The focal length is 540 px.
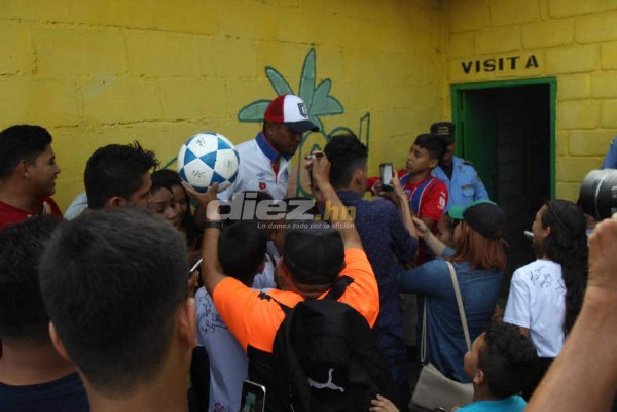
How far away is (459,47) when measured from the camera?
5992 mm

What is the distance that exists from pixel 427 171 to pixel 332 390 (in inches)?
110

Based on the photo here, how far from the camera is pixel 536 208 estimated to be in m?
7.89

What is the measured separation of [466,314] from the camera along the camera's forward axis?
2.87m

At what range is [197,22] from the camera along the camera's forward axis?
12.0 ft

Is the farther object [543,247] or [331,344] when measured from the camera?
[543,247]

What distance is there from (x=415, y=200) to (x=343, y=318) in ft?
8.23

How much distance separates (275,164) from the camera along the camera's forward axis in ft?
12.2

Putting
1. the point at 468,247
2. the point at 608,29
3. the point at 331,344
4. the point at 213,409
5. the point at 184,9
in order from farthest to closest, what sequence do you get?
the point at 608,29 > the point at 184,9 > the point at 468,247 > the point at 213,409 > the point at 331,344

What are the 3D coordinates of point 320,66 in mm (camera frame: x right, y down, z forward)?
(99, -1189, 4629)

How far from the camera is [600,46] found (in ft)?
16.8

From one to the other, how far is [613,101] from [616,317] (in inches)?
191

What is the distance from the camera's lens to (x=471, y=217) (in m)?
2.90

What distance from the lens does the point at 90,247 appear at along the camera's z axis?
1.16 m

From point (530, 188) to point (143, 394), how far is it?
7.46m

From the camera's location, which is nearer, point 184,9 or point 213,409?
point 213,409

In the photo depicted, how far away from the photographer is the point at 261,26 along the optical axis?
4.09 m

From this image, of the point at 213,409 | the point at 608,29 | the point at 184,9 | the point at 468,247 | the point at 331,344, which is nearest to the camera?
the point at 331,344

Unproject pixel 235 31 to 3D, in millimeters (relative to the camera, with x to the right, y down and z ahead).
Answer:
(-524, -1257, 3898)

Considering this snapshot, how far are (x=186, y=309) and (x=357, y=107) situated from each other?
13.1ft

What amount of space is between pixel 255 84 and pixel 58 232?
3.00 meters

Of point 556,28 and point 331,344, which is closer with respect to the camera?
point 331,344

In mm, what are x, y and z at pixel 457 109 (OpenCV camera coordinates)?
(1688, -1087, 6141)
